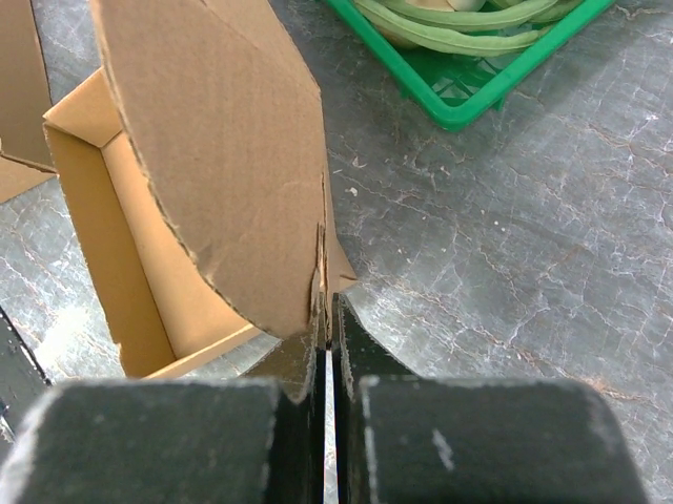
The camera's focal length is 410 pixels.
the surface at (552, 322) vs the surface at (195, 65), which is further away surface at (552, 322)
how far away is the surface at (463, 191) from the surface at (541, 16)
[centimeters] 13
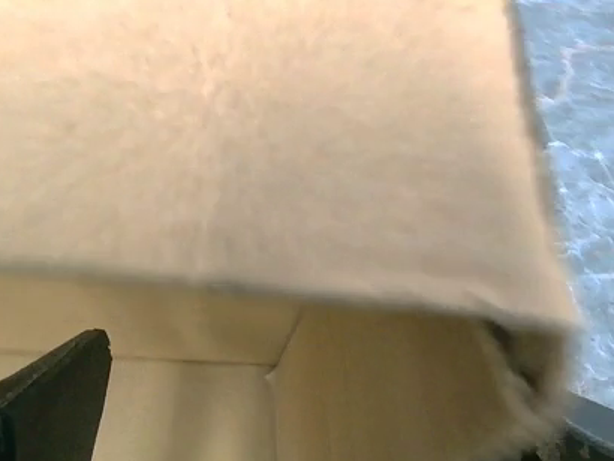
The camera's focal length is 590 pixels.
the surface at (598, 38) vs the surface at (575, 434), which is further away surface at (598, 38)
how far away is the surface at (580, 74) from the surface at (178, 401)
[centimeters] 31
